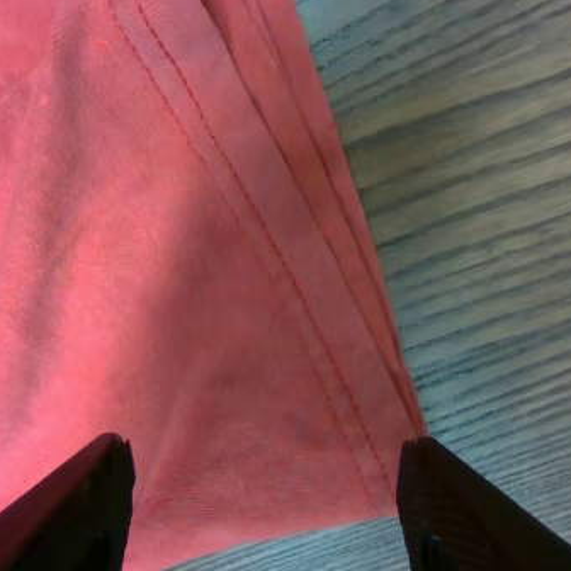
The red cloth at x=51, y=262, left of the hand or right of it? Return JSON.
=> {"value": "left"}
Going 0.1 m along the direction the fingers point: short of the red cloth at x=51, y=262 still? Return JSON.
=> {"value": false}
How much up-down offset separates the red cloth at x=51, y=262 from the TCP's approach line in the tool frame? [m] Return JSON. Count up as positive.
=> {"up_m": 0.007}
